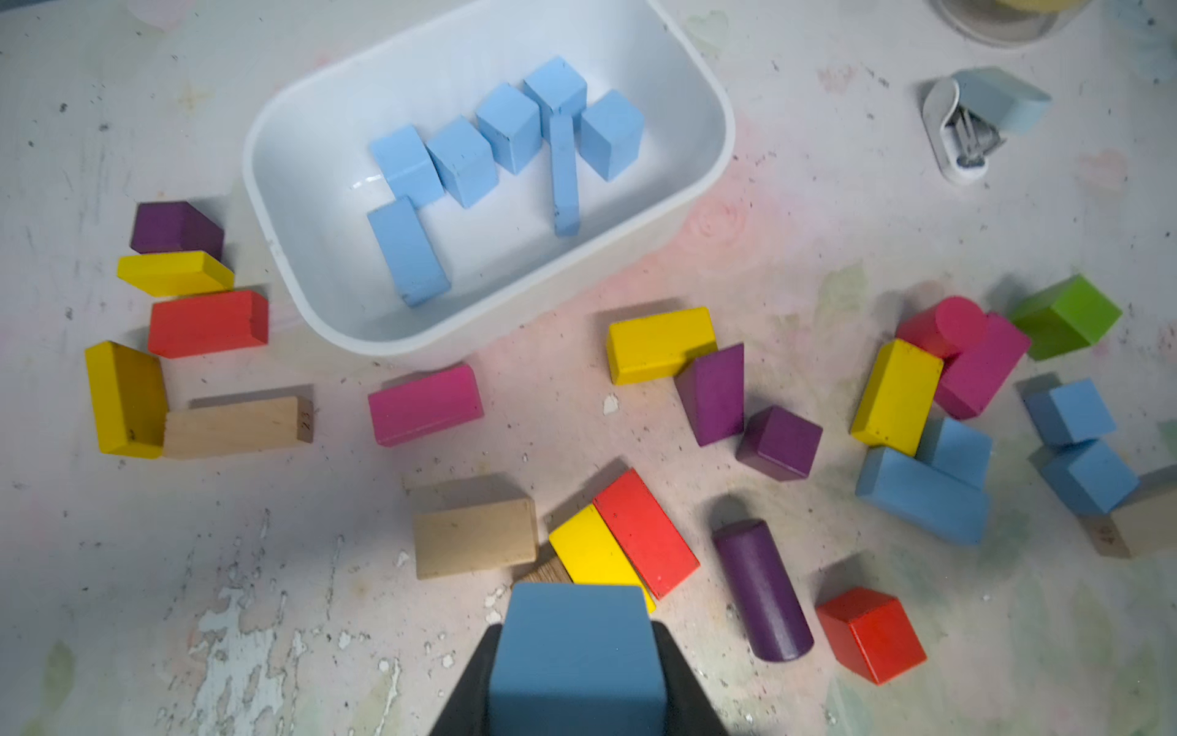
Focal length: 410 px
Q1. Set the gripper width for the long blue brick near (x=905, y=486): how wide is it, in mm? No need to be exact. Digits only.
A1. 31

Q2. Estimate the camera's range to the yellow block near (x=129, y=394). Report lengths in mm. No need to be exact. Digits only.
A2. 229

